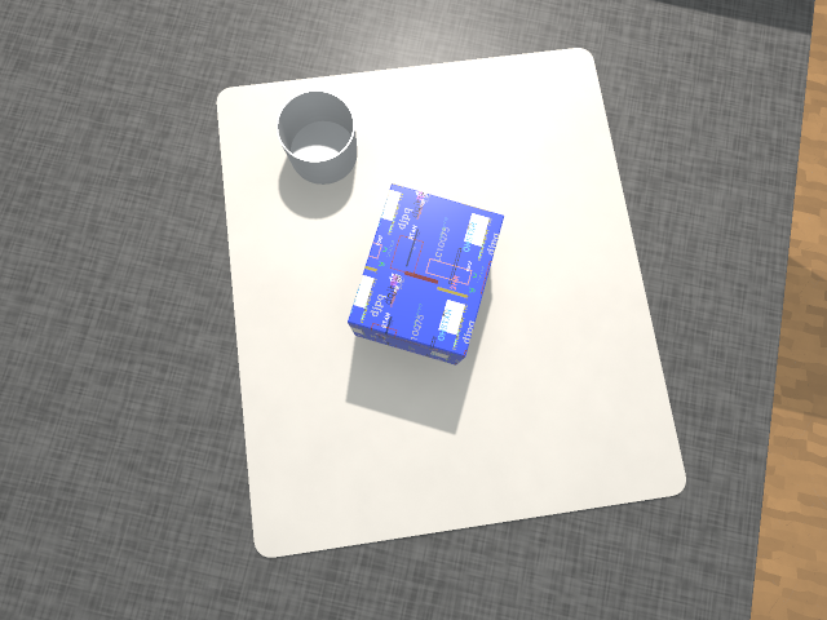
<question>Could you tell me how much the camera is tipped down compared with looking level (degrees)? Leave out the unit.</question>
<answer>79</answer>
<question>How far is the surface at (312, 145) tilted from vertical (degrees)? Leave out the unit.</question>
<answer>90</answer>
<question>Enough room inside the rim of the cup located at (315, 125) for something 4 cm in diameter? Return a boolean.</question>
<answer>True</answer>
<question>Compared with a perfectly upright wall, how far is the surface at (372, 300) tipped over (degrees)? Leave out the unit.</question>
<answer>90</answer>
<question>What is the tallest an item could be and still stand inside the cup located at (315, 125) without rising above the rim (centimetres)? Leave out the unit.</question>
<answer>4</answer>
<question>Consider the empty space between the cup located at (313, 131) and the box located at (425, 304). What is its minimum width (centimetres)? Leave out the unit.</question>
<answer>5</answer>
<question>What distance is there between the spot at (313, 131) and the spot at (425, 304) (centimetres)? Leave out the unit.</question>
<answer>19</answer>
